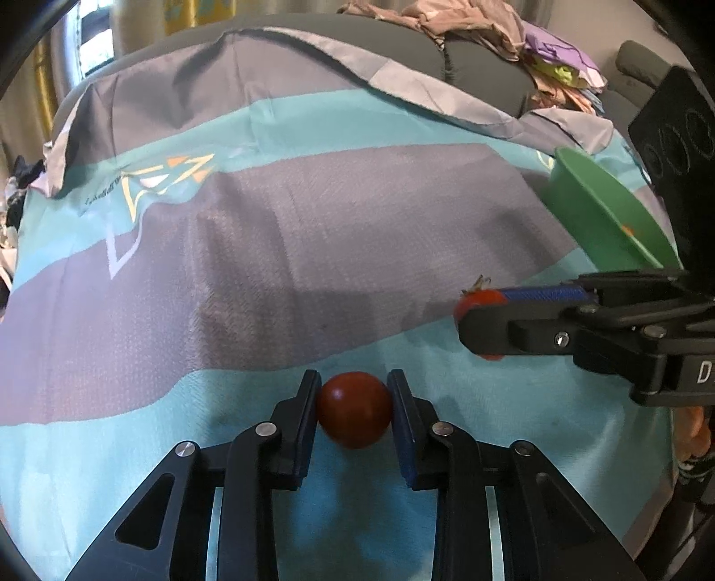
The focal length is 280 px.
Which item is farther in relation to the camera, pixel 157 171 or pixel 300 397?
pixel 157 171

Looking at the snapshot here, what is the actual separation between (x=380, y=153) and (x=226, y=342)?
202 mm

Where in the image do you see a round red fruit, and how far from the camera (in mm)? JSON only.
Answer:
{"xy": [355, 409], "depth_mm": 95}

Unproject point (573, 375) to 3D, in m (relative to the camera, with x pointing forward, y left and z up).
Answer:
(0.142, -0.149, -0.048)

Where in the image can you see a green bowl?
(603,210)

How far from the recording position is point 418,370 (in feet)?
0.476

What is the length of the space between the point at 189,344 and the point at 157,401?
0.141 ft

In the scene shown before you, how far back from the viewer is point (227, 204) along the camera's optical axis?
16.6 cm

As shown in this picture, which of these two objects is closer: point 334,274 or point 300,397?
point 300,397

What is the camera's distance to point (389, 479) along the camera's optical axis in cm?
10.8

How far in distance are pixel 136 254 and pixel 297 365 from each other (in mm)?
163

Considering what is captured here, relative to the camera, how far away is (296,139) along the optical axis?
0.278m

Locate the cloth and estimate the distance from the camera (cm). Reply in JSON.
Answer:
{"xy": [224, 250], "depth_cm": 14.8}

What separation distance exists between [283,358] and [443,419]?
0.089m

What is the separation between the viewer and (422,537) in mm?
89

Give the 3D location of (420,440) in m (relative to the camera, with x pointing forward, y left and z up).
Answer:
(0.074, -0.019, -0.040)

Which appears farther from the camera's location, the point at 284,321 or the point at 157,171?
the point at 157,171

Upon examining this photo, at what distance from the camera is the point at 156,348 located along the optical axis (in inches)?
5.05

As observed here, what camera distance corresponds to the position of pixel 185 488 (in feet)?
0.158

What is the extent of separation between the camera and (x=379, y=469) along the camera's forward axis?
0.364ft
